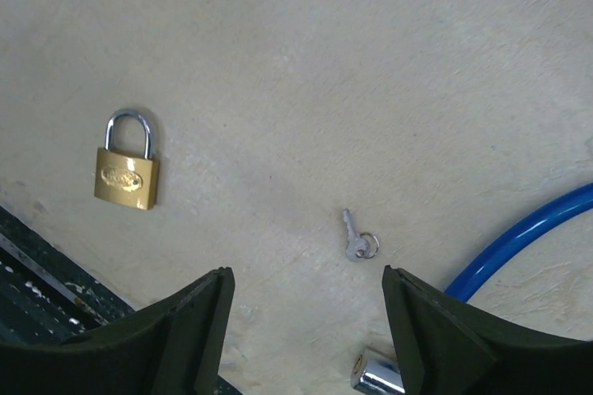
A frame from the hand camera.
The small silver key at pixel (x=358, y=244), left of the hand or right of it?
right
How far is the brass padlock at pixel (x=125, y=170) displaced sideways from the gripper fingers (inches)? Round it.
left 4
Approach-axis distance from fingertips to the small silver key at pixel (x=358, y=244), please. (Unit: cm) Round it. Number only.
4
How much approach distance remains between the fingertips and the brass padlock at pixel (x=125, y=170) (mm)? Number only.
77
